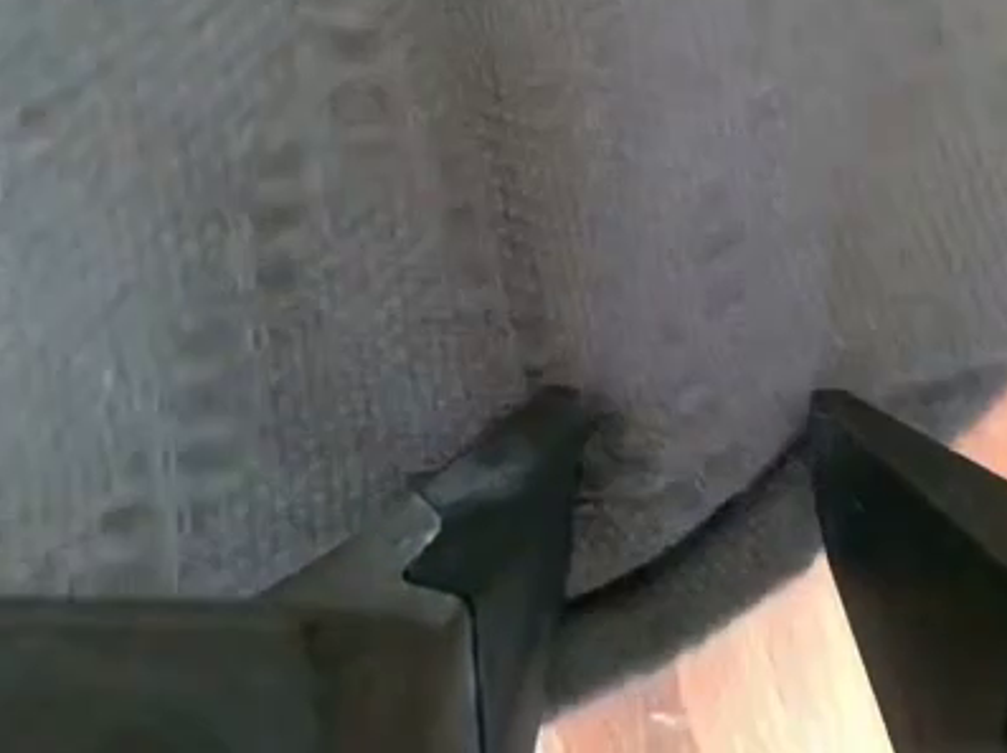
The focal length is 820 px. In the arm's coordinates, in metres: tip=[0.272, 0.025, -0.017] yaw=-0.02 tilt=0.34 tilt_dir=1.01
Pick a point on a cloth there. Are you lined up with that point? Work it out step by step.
Cloth there: at (678, 475)
Spot straight below the gripper: (701, 440)
Gap right in the image ≈ -0.004 m
Gap up in the image ≈ -0.003 m
Image right, in the arm's axes = (cos(yaw), sin(yaw)) = (cos(-0.02), sin(-0.02)) = (1.000, -0.020)
Image up, in the arm's axes = (-sin(yaw), cos(yaw)) = (0.020, 1.000)
Move = gap right × image right + gap up × image up = -0.004 × (1.000, -0.020) + (-0.003) × (0.020, 1.000) = (-0.004, -0.003) m
Goal = tip + move = (0.272, 0.025) + (-0.004, -0.003) = (0.268, 0.022) m
Distance to move = √((-0.004)² + (-0.003)²) = 0.005 m
Lined up (within 0.02 m)? 0.005 < 0.02, so yes
